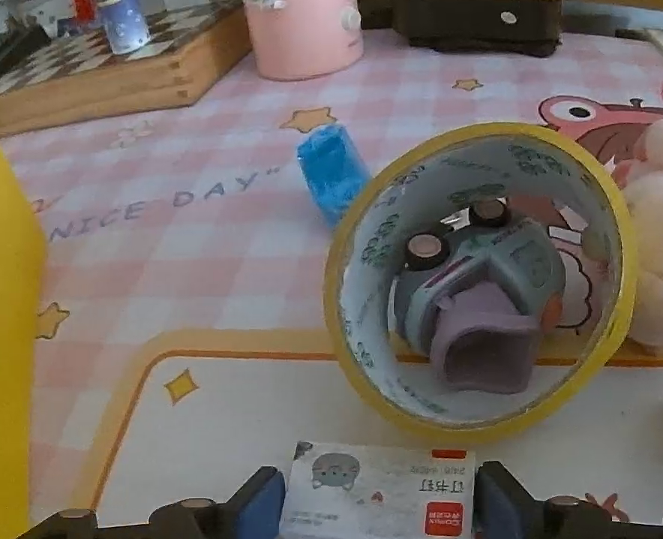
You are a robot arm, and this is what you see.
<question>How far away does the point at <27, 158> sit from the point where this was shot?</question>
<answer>16.4 in.</answer>
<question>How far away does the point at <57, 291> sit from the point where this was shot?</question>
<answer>10.6 in.</answer>
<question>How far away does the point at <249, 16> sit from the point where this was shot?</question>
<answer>15.4 in.</answer>
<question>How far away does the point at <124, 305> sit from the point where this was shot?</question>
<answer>9.8 in.</answer>
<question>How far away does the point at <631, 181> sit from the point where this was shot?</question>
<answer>6.7 in.</answer>
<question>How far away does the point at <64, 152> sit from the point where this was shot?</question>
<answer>15.9 in.</answer>
